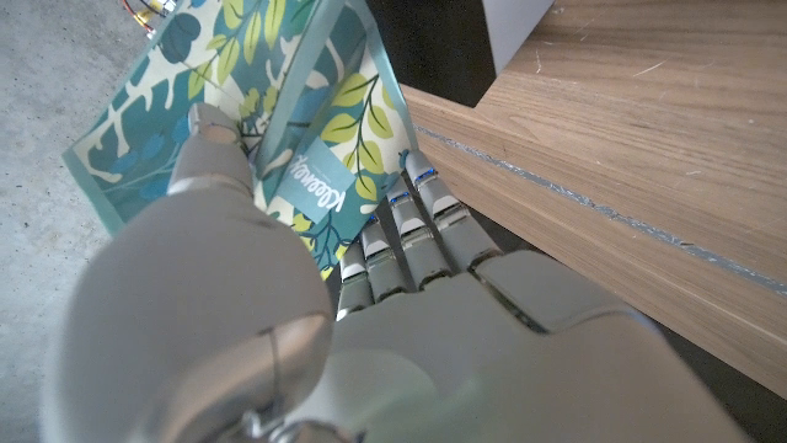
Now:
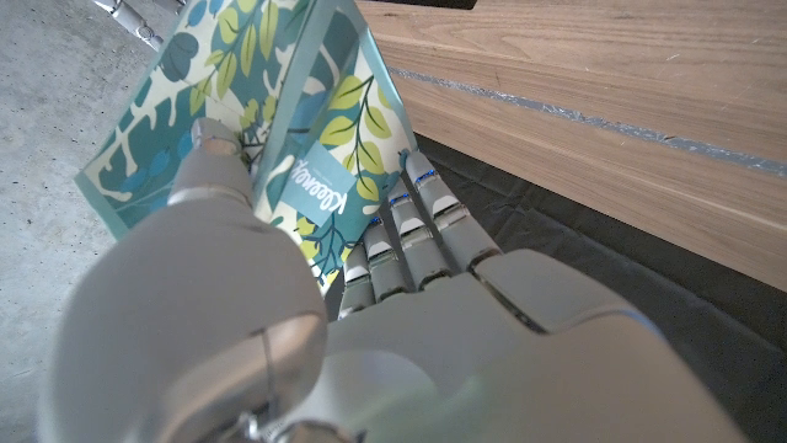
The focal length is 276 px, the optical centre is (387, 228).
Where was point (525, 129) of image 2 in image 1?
[532, 200]
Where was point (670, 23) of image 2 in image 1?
[691, 142]
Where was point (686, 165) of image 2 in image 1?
[705, 273]
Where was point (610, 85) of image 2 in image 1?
[623, 182]
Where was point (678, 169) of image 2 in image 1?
[695, 274]
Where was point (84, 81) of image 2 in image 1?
[104, 97]
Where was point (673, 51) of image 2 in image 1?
[693, 167]
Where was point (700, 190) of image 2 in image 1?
[719, 299]
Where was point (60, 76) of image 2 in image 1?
[83, 91]
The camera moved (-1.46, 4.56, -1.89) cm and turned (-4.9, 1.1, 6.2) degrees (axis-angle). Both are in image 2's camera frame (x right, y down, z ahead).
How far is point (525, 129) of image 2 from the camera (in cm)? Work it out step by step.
Same point in image 1: (532, 200)
Lens distortion: small, but non-square pixels can throw off triangulation
Depth by eye ≈ 43.4 cm
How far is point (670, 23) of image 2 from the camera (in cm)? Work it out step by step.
Same point in image 1: (691, 142)
Lens distortion: small, but non-square pixels can throw off triangulation
Depth by eye ≈ 19.5 cm
